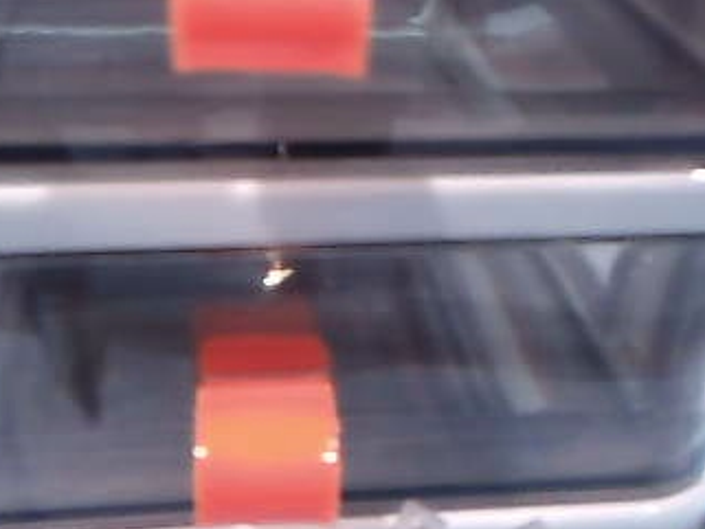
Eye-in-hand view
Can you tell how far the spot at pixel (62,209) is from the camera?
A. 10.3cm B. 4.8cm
A
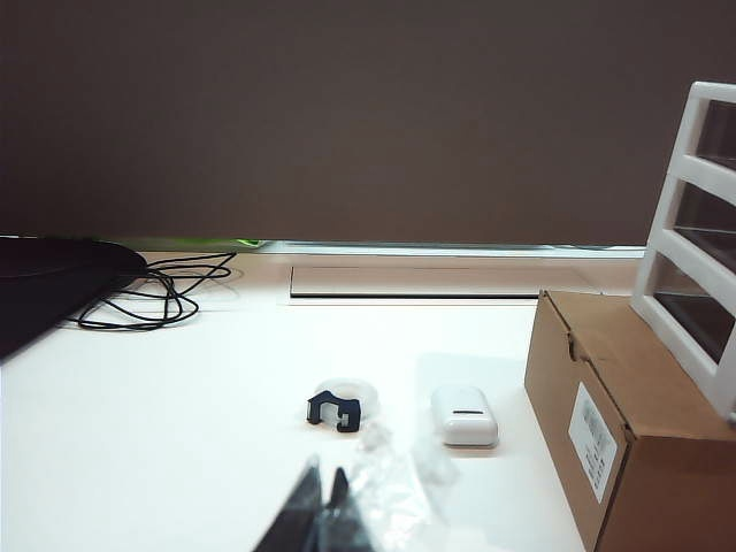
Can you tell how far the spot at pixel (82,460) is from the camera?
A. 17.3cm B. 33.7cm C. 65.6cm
B
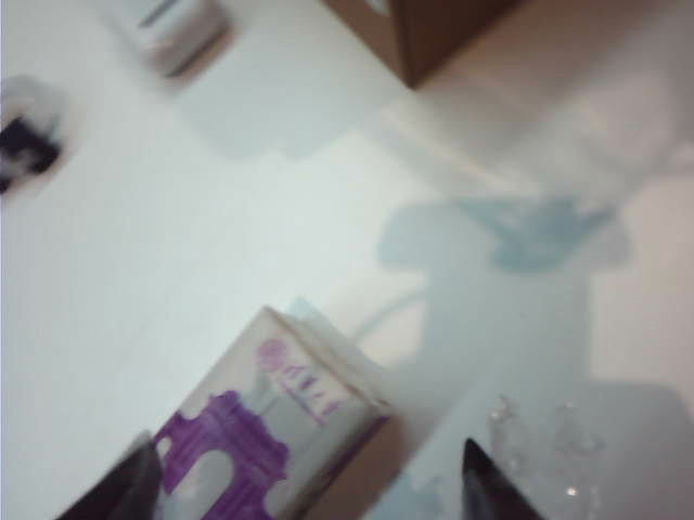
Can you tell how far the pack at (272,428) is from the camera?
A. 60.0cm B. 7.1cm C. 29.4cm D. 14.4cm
D
